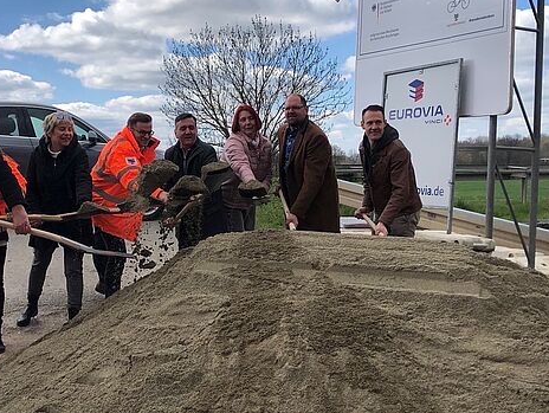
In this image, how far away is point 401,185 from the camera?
16.9 feet

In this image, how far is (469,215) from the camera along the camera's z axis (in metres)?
9.99

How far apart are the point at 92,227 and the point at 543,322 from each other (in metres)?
3.51

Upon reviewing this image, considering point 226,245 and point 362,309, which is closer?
point 362,309

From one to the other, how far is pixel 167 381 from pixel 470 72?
15.1 feet

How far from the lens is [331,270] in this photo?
3687 mm

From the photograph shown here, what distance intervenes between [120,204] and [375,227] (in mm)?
1927

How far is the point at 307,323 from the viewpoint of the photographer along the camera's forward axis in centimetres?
321

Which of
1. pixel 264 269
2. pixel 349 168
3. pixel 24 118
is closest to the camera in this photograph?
pixel 264 269

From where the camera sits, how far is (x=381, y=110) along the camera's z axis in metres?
5.38

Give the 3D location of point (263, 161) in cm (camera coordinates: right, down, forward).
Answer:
(-9, -36, 546)

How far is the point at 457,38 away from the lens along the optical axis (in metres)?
6.61

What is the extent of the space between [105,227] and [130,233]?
0.67ft

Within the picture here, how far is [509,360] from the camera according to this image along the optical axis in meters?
3.17

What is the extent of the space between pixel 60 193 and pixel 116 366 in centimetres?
229

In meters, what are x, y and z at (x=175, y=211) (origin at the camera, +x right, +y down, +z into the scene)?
(-0.74, 0.04, 5.09)

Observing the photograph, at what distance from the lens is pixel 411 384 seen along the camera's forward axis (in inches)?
118

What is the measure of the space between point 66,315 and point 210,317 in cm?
308

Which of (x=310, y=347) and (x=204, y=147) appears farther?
(x=204, y=147)

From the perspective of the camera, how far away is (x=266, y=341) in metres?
3.17

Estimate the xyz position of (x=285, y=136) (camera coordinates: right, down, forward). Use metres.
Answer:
(0.09, -0.54, 5.29)

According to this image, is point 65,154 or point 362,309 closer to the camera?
point 362,309

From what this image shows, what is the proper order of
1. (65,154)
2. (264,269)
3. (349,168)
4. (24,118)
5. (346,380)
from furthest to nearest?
1. (349,168)
2. (24,118)
3. (65,154)
4. (264,269)
5. (346,380)
